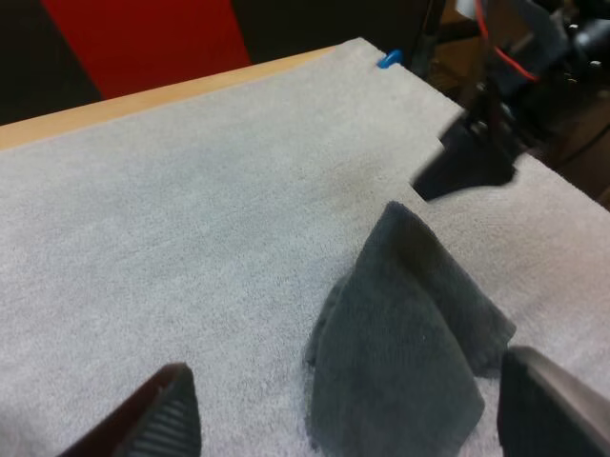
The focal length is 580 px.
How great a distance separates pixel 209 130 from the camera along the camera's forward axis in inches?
24.81

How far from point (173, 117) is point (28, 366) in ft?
1.03

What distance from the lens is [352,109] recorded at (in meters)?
0.70

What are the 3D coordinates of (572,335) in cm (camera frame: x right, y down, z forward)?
(22.4, 8.5, 51.4)

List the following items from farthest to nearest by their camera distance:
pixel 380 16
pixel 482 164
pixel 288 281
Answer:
1. pixel 380 16
2. pixel 288 281
3. pixel 482 164

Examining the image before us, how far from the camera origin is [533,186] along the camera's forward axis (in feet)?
2.13

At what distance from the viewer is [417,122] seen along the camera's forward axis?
701mm

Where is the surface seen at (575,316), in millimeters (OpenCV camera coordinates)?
(233, 70, 529)

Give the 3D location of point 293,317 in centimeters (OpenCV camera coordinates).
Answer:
(-2.0, 6.5, 48.1)

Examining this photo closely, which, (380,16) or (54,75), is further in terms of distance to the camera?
(380,16)

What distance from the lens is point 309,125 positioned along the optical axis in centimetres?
66.5

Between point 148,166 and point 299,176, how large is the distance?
0.15m

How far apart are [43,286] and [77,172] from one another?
0.14 metres

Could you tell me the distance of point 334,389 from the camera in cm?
40.5

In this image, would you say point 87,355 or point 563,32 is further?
point 87,355

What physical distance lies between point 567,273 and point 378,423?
0.28 m

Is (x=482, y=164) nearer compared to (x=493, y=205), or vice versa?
(x=482, y=164)

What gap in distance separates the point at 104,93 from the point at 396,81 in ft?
1.73

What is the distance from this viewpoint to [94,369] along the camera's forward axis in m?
0.42

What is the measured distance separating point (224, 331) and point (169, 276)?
0.07 meters

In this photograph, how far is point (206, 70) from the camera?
110.2cm

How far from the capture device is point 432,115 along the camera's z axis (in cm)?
71.6

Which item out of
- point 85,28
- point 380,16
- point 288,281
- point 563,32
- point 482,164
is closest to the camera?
point 563,32
